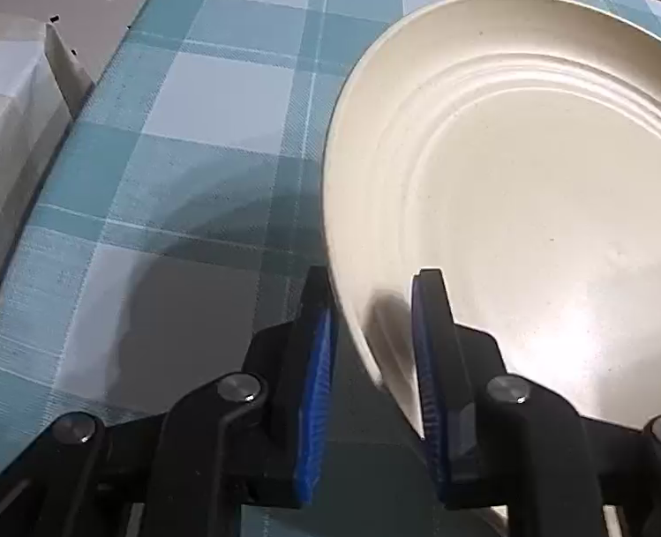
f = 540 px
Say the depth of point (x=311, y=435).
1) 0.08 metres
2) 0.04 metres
1
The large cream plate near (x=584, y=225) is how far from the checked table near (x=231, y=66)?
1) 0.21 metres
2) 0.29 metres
2
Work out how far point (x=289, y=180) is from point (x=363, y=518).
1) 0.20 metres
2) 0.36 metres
1
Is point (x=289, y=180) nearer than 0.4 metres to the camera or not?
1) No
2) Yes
2
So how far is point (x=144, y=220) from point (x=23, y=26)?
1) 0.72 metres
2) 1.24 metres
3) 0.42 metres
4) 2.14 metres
3
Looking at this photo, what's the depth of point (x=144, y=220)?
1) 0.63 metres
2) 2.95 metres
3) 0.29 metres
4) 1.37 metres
3
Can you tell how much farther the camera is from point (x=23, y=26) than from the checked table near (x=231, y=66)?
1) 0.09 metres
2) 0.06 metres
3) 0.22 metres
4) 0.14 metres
4
